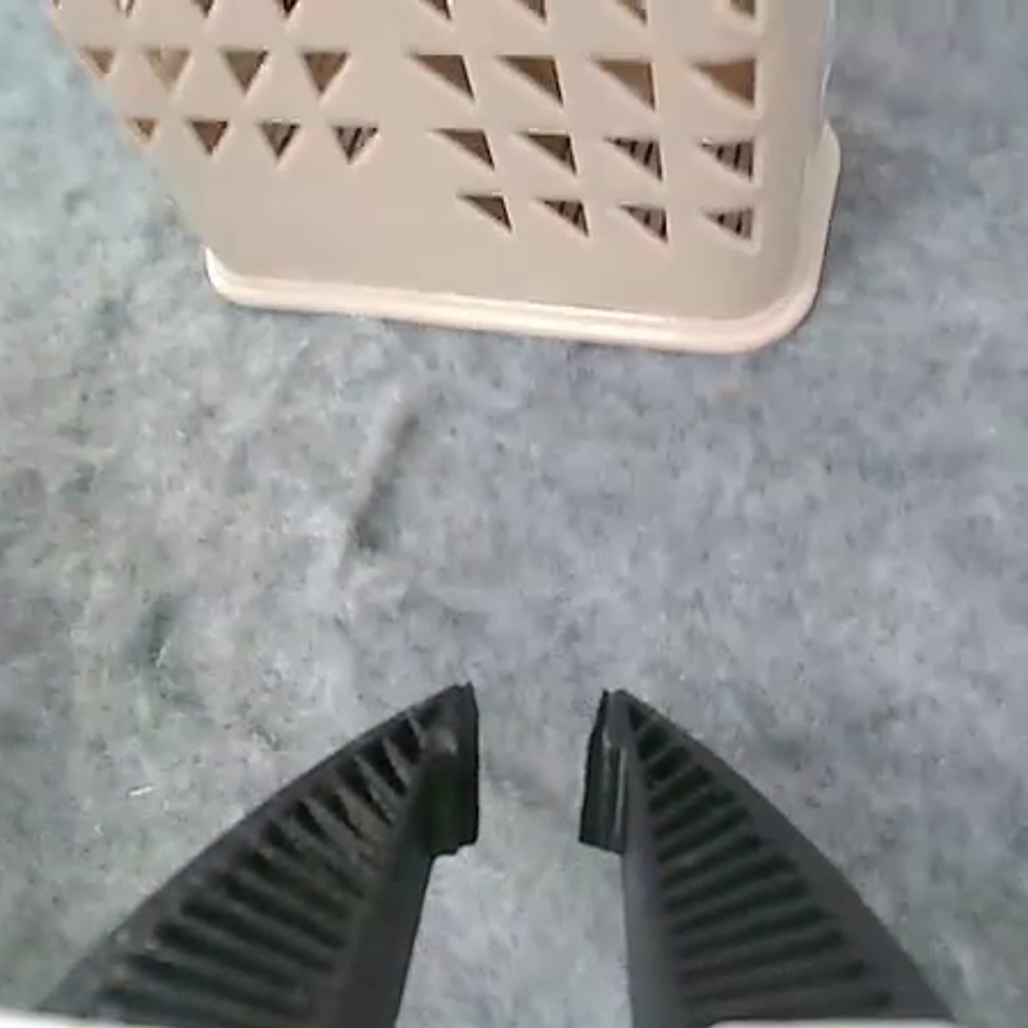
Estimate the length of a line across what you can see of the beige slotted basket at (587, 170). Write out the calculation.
True size ≈ 14.4 cm
Opposite edges: (163, 176), (836, 176)
Size in the image = 836 − 163 = 673 px
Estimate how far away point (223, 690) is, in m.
0.197
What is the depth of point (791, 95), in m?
0.167
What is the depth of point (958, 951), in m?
0.157
